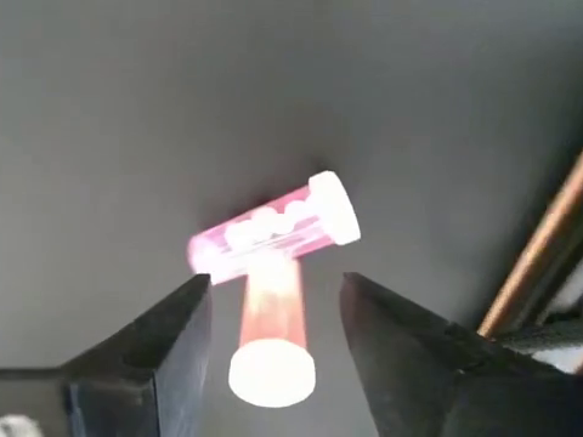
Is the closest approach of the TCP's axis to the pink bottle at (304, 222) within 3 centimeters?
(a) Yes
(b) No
a
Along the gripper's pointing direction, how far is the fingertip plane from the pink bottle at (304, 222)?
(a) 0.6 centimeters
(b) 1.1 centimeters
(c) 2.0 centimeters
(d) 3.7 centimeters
d
